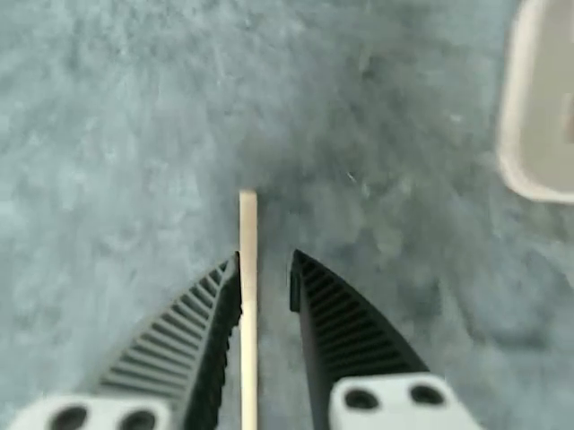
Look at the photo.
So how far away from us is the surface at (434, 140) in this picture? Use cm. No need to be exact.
14cm.

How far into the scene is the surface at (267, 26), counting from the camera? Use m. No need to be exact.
0.14m.

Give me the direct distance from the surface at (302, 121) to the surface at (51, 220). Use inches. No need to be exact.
4in.

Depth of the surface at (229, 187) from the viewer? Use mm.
142mm.

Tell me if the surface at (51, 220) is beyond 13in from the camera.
Nope.

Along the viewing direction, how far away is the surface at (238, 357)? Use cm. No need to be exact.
15cm.

